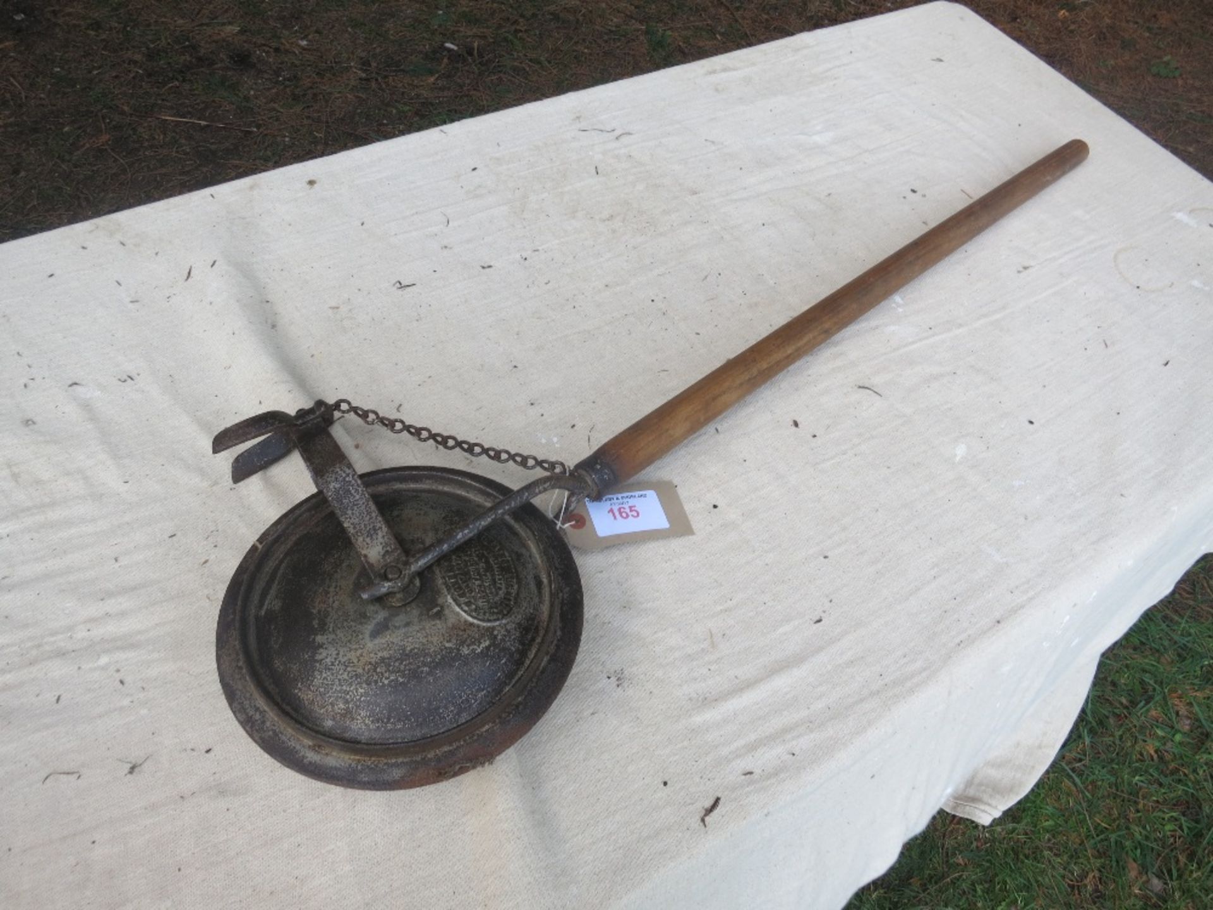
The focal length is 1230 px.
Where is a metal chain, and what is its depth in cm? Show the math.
Position in the image: (449, 440)
Endpoints: (333, 406), (565, 473)
Size in pixels = √((565 - 333)² + (473 - 406)²) = 241 px
True size ≈ 20.6 cm
Depth = focal length · true size / size in pixels = 1230 · 20.6 / 241 = 105.1 cm
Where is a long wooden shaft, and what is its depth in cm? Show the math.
Position in the image: (818, 325)
Endpoints: (596, 474), (1083, 143)
Size in pixels = √((1083 - 596)² + (474 - 143)²) = 589 px
True size ≈ 56.3 cm
Depth = focal length · true size / size in pixels = 1230 · 56.3 / 589 = 117.6 cm
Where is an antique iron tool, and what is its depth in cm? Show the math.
Position in the image: (462, 564)
Endpoints: (238, 716), (1081, 146)
Size in pixels = √((1081 - 238)² + (716 - 146)²) = 1018 px
True size ≈ 78.7 cm
Depth = focal length · true size / size in pixels = 1230 · 78.7 / 1018 = 95.1 cm
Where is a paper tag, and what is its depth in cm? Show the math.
Position in the image: (628, 515)
Endpoints: (563, 528), (682, 506)
Size in pixels = √((682 - 563)² + (528 - 506)²) = 121 px
True size ≈ 10.8 cm
Depth = focal length · true size / size in pixels = 1230 · 10.8 / 121 = 109.8 cm
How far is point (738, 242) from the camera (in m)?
1.34
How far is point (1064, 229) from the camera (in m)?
1.39
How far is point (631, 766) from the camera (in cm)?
96.2
